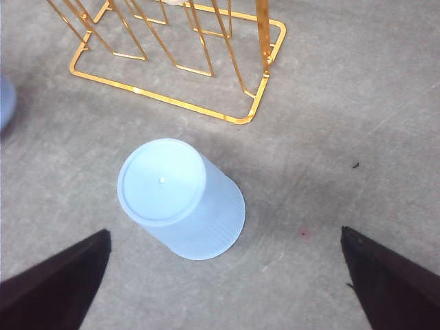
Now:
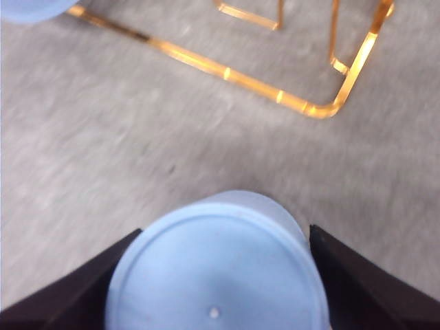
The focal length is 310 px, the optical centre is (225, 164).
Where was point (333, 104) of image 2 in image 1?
[248, 116]
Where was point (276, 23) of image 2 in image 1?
[210, 73]
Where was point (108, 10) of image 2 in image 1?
[106, 73]
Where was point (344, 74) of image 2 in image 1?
[253, 99]
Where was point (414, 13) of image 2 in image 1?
[290, 61]
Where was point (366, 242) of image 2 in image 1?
[274, 194]
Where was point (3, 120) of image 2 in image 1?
[33, 149]
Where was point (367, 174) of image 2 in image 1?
[271, 154]
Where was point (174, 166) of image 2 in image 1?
hidden
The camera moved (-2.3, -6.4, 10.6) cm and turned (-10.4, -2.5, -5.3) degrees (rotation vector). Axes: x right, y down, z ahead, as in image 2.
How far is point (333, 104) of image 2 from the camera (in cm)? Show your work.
In image 1: (248, 116)
Lens distortion: small
Without the rotation = (248, 116) rotated by (10.4, 2.5, 5.3) degrees = (270, 59)
Shift in x = 270 − 333 = -63 px
Pixels from centre = 270 − 225 = 45 px
Depth = (focal length × move right − pixels from centre × move ahead) / shift = (310 × (-2.3) − 45 × 10.6) / (-63) = (-713 − 477) / (-63) = -1190 / (-63) = 18.9 cm
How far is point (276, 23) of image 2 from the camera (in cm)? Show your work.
In image 1: (210, 73)
Lens distortion: small
Without the rotation = (210, 73) rotated by (10.4, 2.5, 5.3) degrees = (235, 7)
Shift in x = 235 − 276 = -41 px
Pixels from centre = 235 − 225 = 10 px
Depth = (focal length × move right − pixels from centre × move ahead) / shift = (310 × (-2.3) − 10 × 10.6) / (-41) = (-713 − 106) / (-41) = -819 / (-41) = 20.0 cm
